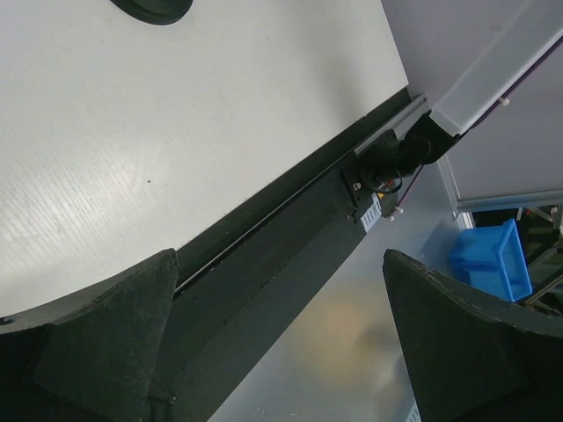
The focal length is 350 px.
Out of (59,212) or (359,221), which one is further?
(359,221)

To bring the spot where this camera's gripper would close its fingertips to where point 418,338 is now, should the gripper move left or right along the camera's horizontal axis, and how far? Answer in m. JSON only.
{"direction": "right", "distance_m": 0.045}

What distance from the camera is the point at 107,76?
32.2 cm

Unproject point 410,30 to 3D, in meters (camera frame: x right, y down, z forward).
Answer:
(0.271, -0.398, 0.730)

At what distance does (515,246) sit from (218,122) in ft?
2.512

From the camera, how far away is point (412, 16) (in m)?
0.714

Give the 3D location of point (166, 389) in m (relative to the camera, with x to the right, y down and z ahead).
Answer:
(-0.112, 0.166, 0.328)

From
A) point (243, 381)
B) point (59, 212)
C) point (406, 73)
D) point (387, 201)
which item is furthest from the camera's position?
point (406, 73)

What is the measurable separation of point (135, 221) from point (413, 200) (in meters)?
0.556

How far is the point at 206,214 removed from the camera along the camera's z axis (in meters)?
0.382

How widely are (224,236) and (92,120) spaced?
0.177m

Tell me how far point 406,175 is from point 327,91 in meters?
0.183

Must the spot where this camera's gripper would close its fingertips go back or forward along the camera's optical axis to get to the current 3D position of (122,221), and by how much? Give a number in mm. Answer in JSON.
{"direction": "forward", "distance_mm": 171}

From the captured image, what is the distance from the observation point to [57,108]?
292 mm

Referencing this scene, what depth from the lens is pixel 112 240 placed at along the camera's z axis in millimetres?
313

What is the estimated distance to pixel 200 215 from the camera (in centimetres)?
37.6

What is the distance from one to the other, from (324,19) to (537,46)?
0.309 meters

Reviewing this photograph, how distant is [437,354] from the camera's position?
0.320 ft

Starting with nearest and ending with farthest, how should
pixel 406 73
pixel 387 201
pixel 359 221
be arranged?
1. pixel 359 221
2. pixel 387 201
3. pixel 406 73

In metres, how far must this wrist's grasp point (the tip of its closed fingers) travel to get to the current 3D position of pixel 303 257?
0.328

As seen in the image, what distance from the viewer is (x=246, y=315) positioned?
40.1cm

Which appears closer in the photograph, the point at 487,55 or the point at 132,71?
the point at 132,71

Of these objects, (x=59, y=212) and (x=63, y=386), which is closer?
(x=63, y=386)

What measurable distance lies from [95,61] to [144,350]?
0.303 meters

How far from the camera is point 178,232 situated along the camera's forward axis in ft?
1.174

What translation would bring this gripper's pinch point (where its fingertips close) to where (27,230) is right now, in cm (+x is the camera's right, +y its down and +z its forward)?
(-20.1, -0.6, 12.1)

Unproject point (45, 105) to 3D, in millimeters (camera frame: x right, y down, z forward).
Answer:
(-199, -92, 285)
